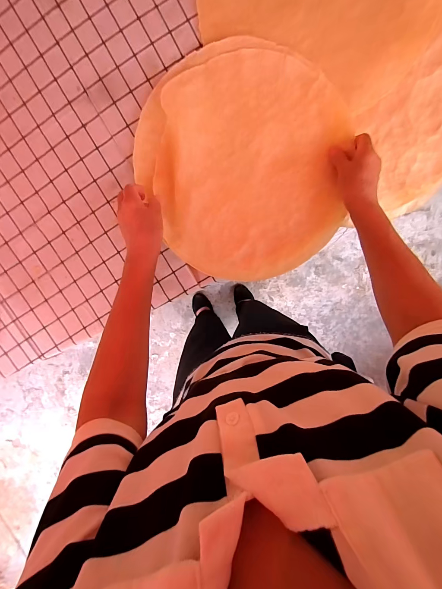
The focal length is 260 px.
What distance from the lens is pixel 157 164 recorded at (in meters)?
0.45

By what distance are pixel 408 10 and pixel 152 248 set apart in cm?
51.1

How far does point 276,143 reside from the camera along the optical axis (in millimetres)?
434

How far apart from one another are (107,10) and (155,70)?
113 mm

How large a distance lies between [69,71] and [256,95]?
0.31m

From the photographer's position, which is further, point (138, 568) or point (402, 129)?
point (402, 129)

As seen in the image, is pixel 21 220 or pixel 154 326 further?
pixel 154 326

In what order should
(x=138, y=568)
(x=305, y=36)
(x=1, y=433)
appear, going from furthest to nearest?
(x=1, y=433)
(x=305, y=36)
(x=138, y=568)

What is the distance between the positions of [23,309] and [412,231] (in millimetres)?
1433

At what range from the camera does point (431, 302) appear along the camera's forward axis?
1.018 ft

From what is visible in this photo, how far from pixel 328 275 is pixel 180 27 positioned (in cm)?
101.8

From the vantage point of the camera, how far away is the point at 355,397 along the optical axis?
0.682 ft

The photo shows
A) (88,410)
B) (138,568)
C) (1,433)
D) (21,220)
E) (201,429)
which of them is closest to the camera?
(138,568)

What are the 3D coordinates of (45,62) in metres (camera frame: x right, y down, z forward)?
(-0.289, -0.381, 0.431)

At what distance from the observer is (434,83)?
1.362 ft

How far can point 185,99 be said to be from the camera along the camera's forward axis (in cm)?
41.4

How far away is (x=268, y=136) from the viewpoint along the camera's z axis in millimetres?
433

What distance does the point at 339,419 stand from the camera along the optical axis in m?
0.20

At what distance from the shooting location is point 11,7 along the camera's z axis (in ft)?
1.38

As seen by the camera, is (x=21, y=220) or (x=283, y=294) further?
(x=283, y=294)

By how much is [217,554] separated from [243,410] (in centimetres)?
9.5

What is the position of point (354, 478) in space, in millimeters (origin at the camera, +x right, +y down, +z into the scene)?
(75, 105, 149)

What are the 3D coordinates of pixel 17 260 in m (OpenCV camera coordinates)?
(-0.377, -0.064, 0.487)
